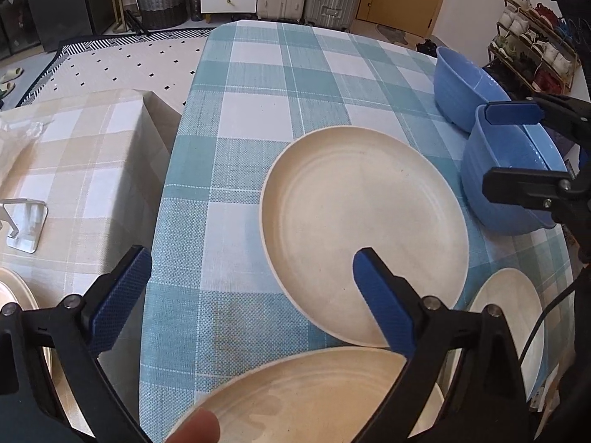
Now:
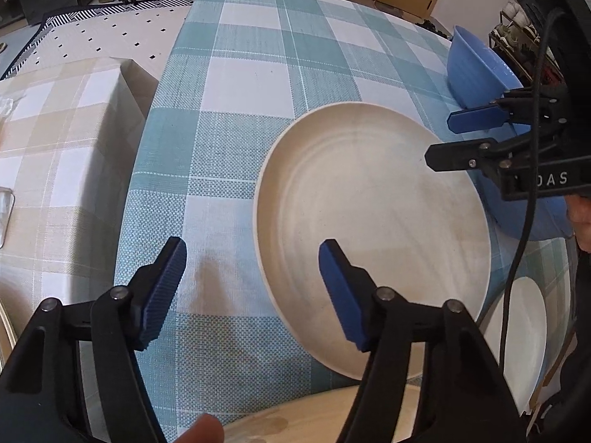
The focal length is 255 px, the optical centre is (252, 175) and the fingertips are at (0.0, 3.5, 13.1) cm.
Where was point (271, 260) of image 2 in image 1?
[274, 248]
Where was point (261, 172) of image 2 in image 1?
[264, 181]
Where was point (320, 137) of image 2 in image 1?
[313, 155]
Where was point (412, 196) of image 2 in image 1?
[397, 203]
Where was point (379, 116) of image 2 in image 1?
[366, 137]
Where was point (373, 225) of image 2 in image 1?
[362, 226]
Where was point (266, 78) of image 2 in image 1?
[270, 109]
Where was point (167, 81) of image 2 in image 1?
[189, 113]
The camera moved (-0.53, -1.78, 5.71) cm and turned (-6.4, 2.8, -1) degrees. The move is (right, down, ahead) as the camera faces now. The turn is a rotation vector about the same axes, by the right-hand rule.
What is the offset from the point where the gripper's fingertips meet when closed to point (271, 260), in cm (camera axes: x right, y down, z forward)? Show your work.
In image 1: (274, 248)
Lens distortion: small
Corrected for the turn = (274, 248) rotated by (6.4, -2.8, 1) degrees = (260, 218)
Shift in y = 218 - 260 = -42 px
Pixels from centre = 218 - 175 = 43 px
Depth = (focal length × move down - pixels from centre × move ahead) / shift = (255 × (-1.78) - 43 × 5.71) / (-42) = (-453.9 - 245.53) / (-42) = -699.43 / (-42) = 16.7 cm
Right of the camera ≈ 1.3 cm
Down from the camera ≈ 5.8 cm
From the fingertips = (right, down, depth) - fingertips = (1.3, 5.8, 16.7) - (0.0, 3.5, 13.1) = (1.3, 2.3, 3.6) cm
Between the fingers? no
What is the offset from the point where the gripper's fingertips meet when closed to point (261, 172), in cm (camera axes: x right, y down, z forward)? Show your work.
In image 1: (264, 181)
Lens distortion: small
Corrected for the turn = (264, 181) rotated by (6.4, -2.8, 1) degrees = (252, 153)
Shift in y = 153 - 172 = -19 px
Pixels from centre = 153 - 175 = -22 px
Depth = (focal length × move down - pixels from centre × move ahead) / shift = (255 × (-1.78) - (-22) × 5.71) / (-19) = (-453.9 - (-125.62)) / (-19) = -328.28 / (-19) = 17.3 cm
Right of the camera = (x - centre x) × depth / focal length = (261 - 252) × 17.3 / 255 = 0.6 cm
Down from the camera = (y - centre y) × depth / focal length = (172 - 175) × 17.3 / 255 = -0.2 cm
From the fingertips = (right, down, depth) - fingertips = (0.6, -0.2, 17.3) - (0.0, 3.5, 13.1) = (0.6, -3.7, 4.2) cm
Between the fingers? no
